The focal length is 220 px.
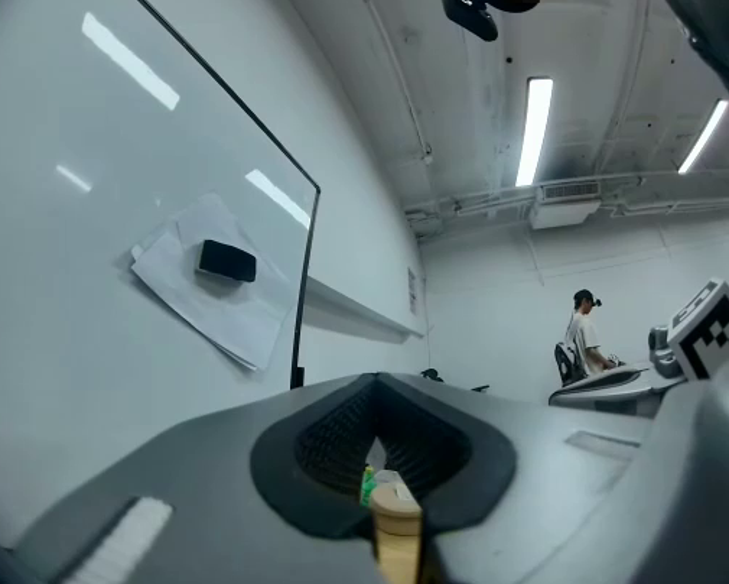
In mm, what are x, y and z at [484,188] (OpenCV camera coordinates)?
(1723, -1483, 2658)

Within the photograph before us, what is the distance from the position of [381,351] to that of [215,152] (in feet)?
6.050

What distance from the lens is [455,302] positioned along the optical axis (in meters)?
3.228

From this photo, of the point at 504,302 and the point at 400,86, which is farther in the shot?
the point at 504,302

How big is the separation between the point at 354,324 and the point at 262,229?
3.732ft

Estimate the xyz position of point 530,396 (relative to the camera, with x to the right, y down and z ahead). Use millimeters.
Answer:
(2276, 1526, 2431)

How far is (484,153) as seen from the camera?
2.126m

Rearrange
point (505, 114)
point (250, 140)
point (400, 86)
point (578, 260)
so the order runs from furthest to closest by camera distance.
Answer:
point (578, 260), point (505, 114), point (400, 86), point (250, 140)

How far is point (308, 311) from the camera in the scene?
1.093m

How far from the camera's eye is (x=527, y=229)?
305.4cm

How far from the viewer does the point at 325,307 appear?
4.057 feet

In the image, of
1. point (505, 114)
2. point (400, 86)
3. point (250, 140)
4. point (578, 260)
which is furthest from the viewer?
point (578, 260)

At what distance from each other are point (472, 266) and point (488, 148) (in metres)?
1.828

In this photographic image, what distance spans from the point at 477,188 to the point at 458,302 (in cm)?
175.7

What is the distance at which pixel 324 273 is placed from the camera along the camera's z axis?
0.995 metres

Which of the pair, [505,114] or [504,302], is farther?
[504,302]

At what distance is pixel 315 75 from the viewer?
41.48 inches

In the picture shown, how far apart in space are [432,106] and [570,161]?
2.151 meters

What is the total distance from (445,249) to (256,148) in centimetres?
351.9

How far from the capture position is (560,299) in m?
2.585

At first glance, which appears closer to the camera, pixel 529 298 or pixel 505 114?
pixel 505 114

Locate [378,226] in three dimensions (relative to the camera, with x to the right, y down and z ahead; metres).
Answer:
(0.124, -0.584, 1.871)

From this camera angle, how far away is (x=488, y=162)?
2.239m
